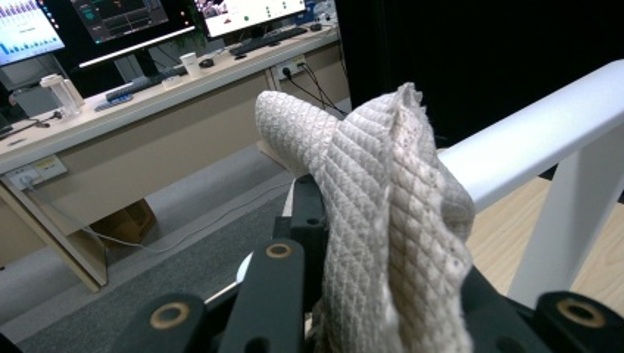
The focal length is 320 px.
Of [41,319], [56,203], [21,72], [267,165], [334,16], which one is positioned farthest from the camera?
[21,72]

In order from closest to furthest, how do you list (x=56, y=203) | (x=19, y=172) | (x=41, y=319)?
(x=19, y=172) < (x=56, y=203) < (x=41, y=319)

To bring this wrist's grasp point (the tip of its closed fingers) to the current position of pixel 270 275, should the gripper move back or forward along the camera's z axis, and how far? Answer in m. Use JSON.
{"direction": "back", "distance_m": 0.047}

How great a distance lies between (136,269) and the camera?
163.1 cm

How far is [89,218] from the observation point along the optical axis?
1447 mm

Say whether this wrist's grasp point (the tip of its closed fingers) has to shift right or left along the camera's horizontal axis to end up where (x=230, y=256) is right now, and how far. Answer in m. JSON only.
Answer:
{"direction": "left", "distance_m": 0.403}

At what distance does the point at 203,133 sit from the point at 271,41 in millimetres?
629

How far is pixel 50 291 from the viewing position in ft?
5.451

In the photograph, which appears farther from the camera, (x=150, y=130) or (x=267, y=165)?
(x=267, y=165)

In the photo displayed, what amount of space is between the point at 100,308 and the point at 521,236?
1.709 meters

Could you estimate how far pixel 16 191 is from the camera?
1227 mm

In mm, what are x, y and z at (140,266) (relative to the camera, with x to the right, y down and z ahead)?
(-886, 466, 1645)

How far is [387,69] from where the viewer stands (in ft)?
4.993

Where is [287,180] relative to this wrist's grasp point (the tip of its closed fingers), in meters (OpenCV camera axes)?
(-0.159, 0.012, 1.885)

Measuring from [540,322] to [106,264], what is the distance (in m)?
2.081

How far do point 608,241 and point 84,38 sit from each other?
1.985 meters

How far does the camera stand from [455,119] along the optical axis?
1432mm

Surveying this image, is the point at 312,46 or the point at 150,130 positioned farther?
the point at 312,46

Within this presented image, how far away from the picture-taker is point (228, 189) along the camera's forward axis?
208.9 centimetres

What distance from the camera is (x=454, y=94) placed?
137.1cm

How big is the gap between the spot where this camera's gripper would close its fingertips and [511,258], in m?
0.446

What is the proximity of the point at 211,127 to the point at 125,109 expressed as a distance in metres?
0.381

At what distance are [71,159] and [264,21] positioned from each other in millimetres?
1238

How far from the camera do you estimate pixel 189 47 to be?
4272 mm

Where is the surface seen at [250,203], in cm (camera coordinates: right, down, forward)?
(-35.8, 15.7, 188.8)

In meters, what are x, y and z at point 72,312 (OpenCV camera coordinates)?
(-1.125, 0.639, 1.492)

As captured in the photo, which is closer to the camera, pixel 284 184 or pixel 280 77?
pixel 280 77
